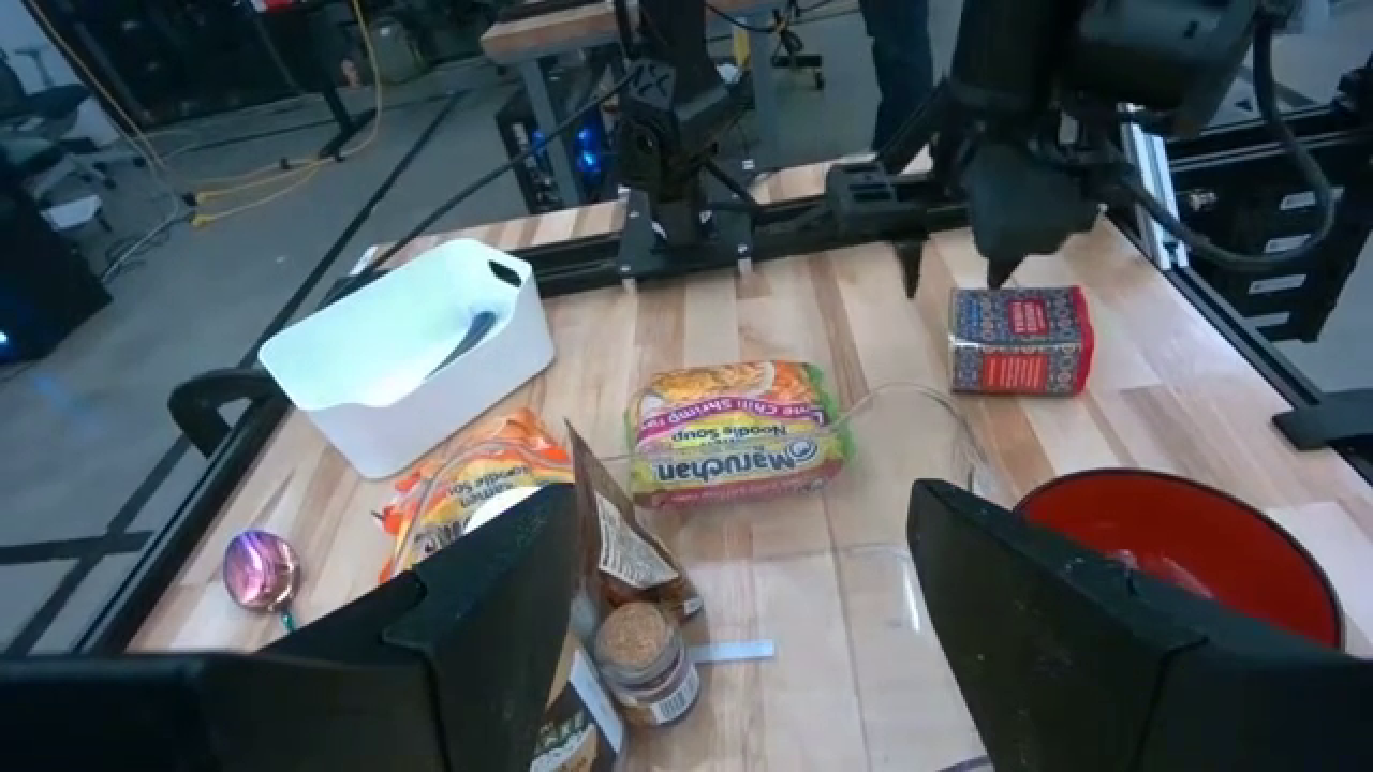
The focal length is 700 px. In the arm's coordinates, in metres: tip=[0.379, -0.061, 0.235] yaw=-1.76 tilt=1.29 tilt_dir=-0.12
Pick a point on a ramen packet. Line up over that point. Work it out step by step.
Ramen packet: pixel (736, 438)
Going straight down, the gripper lands: below the image
Gap right in the image ~ -0.024 m
Gap up in the image ~ 0.243 m
Image right, in the arm's axes = (cos(yaw), sin(yaw)) = (cos(-1.76), sin(-1.76)) = (-0.188, -0.982)
Image up, in the arm's axes = (-sin(yaw), cos(yaw)) = (0.982, -0.188)
Move = gap right * image right + gap up * image up = -0.024 * (-0.188, -0.982) + 0.243 * (0.982, -0.188) = (0.243, -0.022) m
Goal = tip + move = (0.379, -0.061) + (0.243, -0.022) = (0.622, -0.083) m
Distance to move = sqrt(0.243**2 + (-0.022)**2) = 0.244 m
Lined up before the move (within 0.02 m)? 0.244 >= 0.02, so no
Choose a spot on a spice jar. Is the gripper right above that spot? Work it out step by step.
Spice jar: pixel (646, 663)
Going straight down, the gripper lands: below the image
Gap right in the image ~ -0.069 m
Gap up in the image ~ 0.095 m
Image right, in the arm's axes = (cos(yaw), sin(yaw)) = (cos(-1.76), sin(-1.76)) = (-0.188, -0.982)
Image up, in the arm's axes = (-sin(yaw), cos(yaw)) = (0.982, -0.188)
Move = gap right * image right + gap up * image up = -0.069 * (-0.188, -0.982) + 0.095 * (0.982, -0.188) = (0.106, 0.050) m
Goal = tip + move = (0.379, -0.061) + (0.106, 0.050) = (0.485, -0.011) m
Distance to move = sqrt(0.106**2 + 0.050**2) = 0.117 m
Lined up (within 0.02 m)? 0.117 >= 0.02, so no
